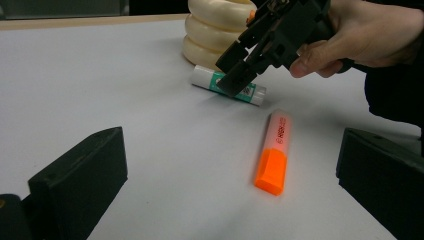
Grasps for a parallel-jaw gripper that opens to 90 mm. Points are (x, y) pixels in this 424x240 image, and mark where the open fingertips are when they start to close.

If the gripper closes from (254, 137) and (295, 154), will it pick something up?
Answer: Yes

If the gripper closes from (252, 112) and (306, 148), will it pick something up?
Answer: Yes

